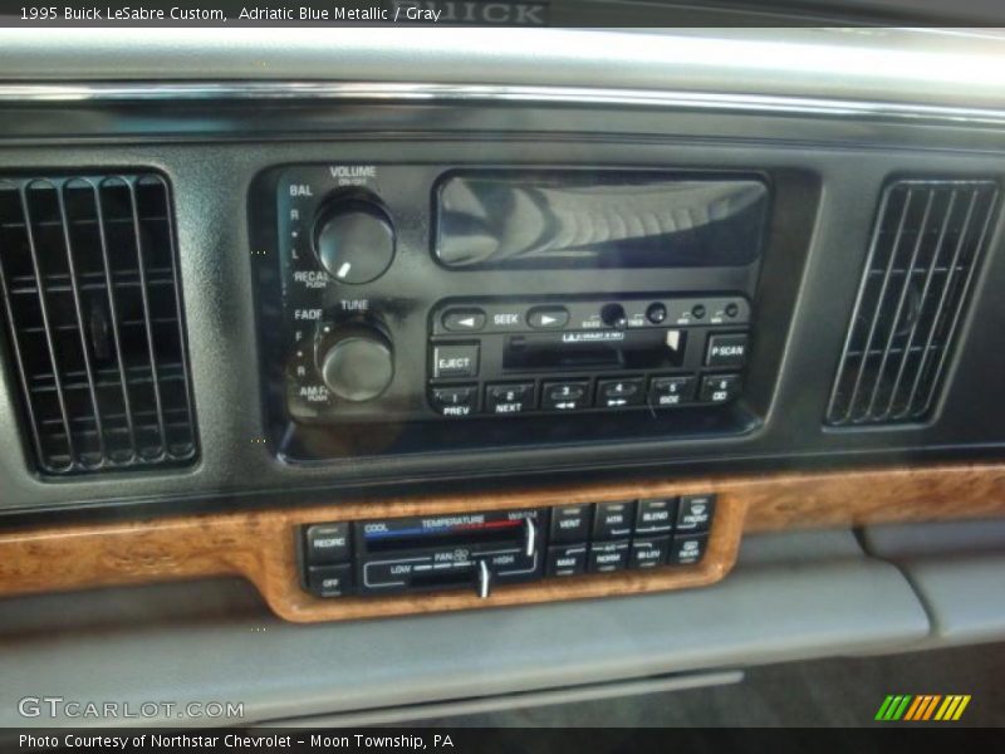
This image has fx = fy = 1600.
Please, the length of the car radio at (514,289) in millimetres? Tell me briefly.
That's around 169 millimeters.

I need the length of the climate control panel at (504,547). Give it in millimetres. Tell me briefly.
It comes to about 161 millimeters.

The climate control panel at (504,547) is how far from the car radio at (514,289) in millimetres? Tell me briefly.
Best guess: 114 millimeters.

